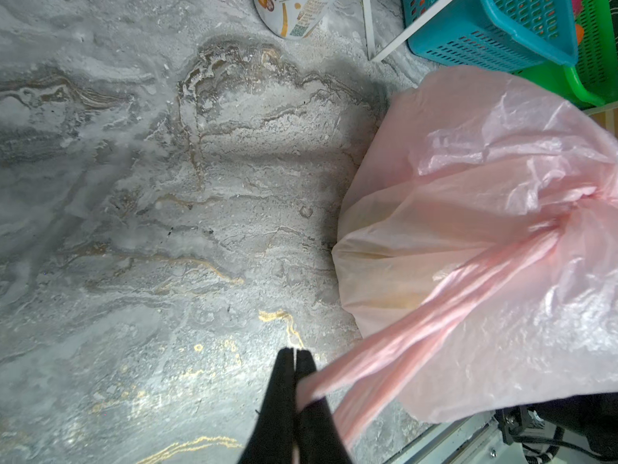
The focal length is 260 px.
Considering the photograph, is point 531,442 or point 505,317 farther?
point 531,442

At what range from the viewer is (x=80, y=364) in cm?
15.8

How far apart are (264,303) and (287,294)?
2.2 centimetres

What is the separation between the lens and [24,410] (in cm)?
14.5

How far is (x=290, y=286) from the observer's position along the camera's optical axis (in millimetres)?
235

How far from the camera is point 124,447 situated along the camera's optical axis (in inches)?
6.64

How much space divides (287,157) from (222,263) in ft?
0.35

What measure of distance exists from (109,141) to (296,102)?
0.523ft

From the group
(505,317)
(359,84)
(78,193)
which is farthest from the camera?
(359,84)

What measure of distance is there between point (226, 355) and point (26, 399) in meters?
0.11

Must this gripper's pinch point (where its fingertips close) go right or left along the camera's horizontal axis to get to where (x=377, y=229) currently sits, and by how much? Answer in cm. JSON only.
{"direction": "right", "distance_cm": 5.6}

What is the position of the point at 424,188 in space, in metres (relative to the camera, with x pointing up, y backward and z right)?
(0.027, -0.174, 0.076)

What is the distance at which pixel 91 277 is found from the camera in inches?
6.35

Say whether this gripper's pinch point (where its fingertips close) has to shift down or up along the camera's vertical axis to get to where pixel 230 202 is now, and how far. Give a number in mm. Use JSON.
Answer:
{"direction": "up", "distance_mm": 68}

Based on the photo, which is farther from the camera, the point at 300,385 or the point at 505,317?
the point at 505,317

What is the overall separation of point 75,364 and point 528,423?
0.55 meters

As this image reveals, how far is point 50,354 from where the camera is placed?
15.0 centimetres

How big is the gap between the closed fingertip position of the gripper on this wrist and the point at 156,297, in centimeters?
13.2

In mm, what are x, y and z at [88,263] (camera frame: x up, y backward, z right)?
(-19, -160, -141)

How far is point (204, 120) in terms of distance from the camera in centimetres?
20.1

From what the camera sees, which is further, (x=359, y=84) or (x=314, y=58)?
(x=359, y=84)

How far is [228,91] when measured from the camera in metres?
0.21

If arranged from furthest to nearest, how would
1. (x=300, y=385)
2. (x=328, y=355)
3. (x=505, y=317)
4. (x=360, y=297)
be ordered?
(x=328, y=355)
(x=360, y=297)
(x=505, y=317)
(x=300, y=385)

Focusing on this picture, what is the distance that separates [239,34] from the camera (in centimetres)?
21.8

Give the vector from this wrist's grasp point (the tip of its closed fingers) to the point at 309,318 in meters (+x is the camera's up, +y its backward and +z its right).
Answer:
(-0.028, -0.147, 0.005)

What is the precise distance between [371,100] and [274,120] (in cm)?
13.4

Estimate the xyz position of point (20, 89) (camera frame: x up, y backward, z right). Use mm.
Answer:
(80, -144, -176)
